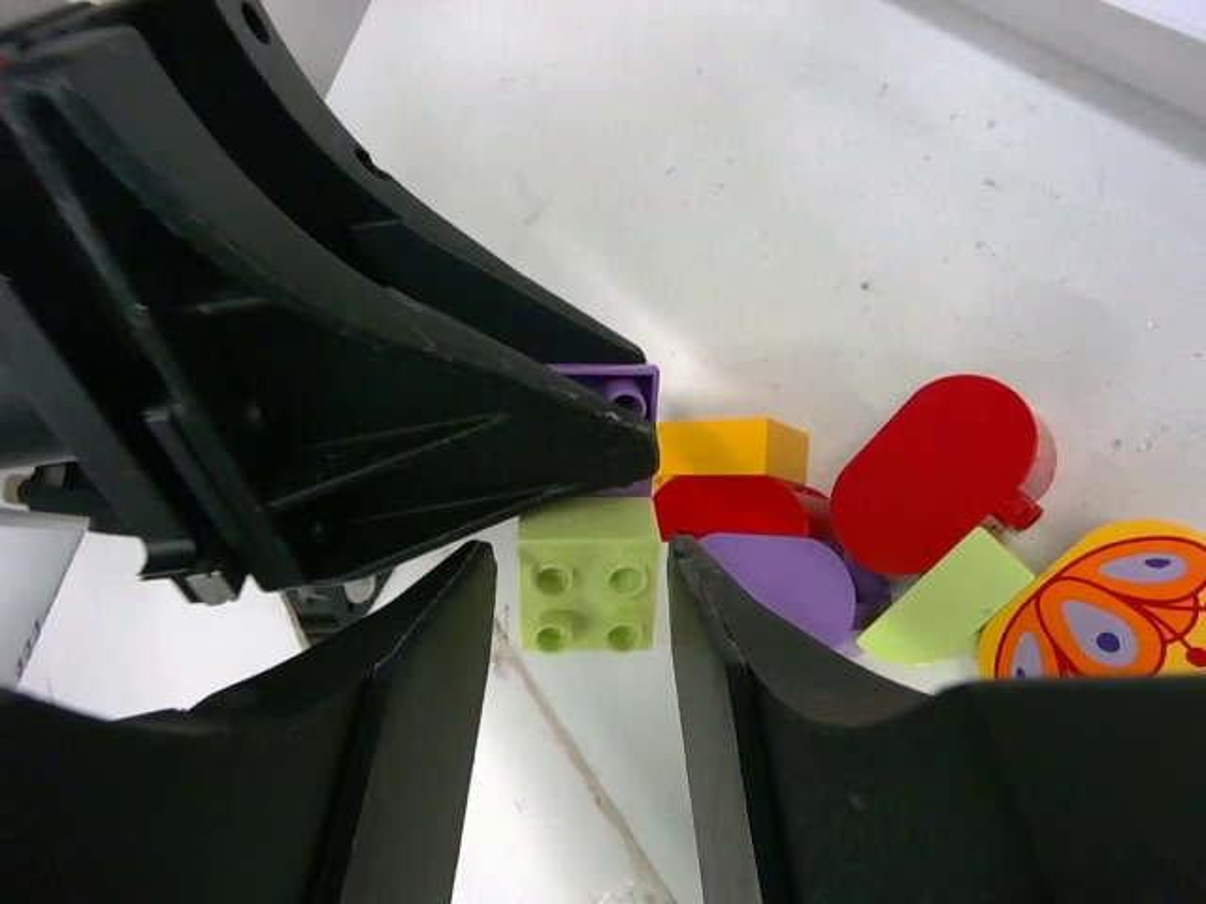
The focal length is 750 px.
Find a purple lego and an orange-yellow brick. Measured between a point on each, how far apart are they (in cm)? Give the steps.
Purple lego: pixel (794, 575), depth ≈ 22.6 cm
Orange-yellow brick: pixel (750, 443), depth ≈ 24.3 cm
Offset in the image plane ≈ 4.1 cm
Depth offset = 24.3 - 22.6 = 1.7 cm
Straight-line distance = √(offset in the image plane² + depth offset²) = √(4.1² + 1.7²) = 4.4 cm
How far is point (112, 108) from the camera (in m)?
0.097
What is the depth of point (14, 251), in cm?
10.3
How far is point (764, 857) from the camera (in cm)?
6.5
